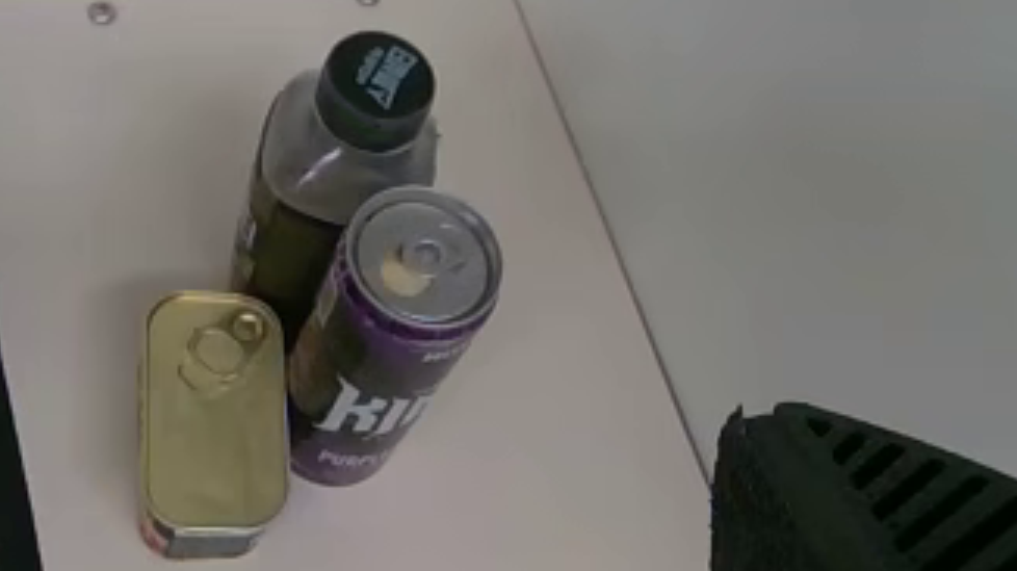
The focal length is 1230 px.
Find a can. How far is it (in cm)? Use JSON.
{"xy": [416, 279], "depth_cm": 40.8}
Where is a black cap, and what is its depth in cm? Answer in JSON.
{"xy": [372, 92], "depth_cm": 41.7}
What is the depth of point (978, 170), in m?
0.415
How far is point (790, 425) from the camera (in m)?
0.105
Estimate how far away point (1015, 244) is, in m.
0.405
